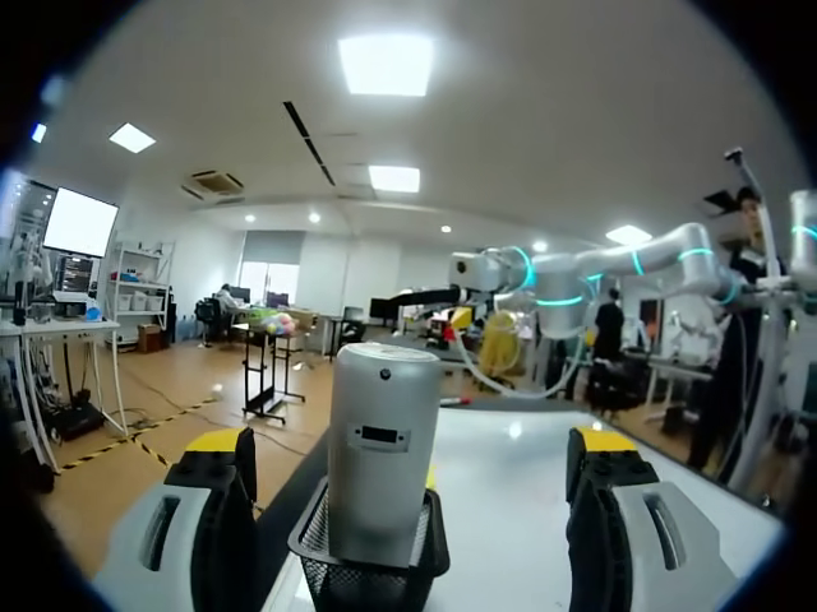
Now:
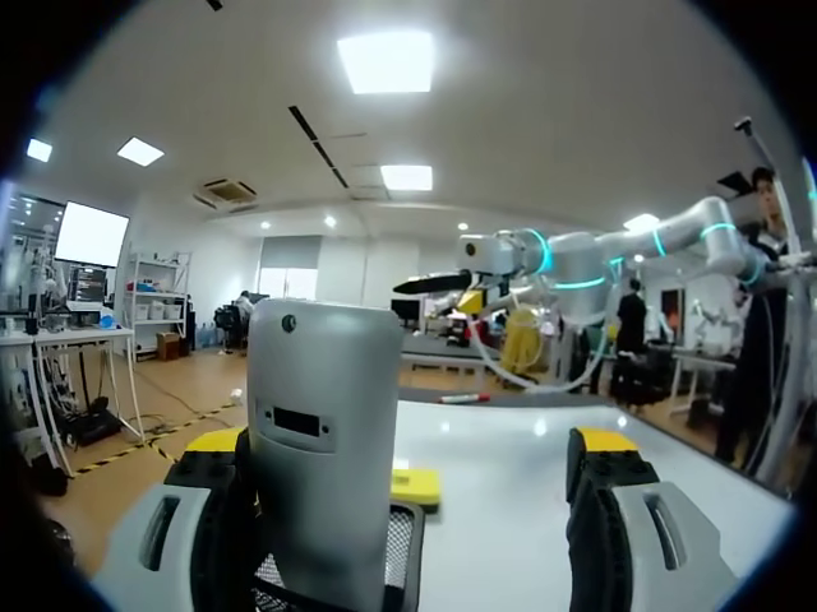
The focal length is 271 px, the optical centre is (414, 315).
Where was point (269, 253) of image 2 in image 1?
[252, 246]
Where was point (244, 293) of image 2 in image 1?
[225, 287]
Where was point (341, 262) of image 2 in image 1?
[323, 258]
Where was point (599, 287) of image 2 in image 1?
[577, 305]
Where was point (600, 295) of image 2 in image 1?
[578, 312]
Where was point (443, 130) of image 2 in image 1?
[434, 135]
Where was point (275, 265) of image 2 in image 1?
[257, 259]
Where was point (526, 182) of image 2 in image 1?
[512, 190]
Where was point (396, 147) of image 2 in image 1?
[386, 148]
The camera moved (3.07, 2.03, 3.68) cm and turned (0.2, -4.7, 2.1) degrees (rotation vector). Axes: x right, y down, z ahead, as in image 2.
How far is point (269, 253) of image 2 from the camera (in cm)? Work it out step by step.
Match in image 1: (252, 246)
Lens distortion: too large to triangulate
Estimated depth ≈ 490.4 cm
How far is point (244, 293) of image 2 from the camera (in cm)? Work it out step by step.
Match in image 1: (225, 287)
Lens distortion: too large to triangulate
Estimated depth ≈ 467.7 cm
